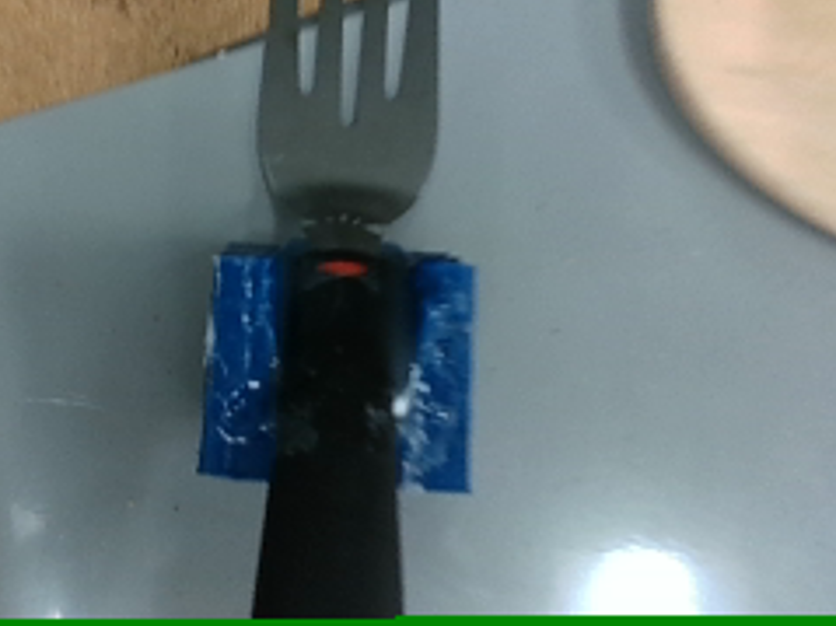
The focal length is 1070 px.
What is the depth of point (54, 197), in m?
0.249
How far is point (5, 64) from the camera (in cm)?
53.1
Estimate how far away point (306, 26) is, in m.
0.266
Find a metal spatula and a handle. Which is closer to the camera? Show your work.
Metal spatula: pixel (348, 141), depth ≈ 25.1 cm
Handle: pixel (330, 519), depth ≈ 17.4 cm
Compare the depths: 17.4 < 25.1
Closer: handle
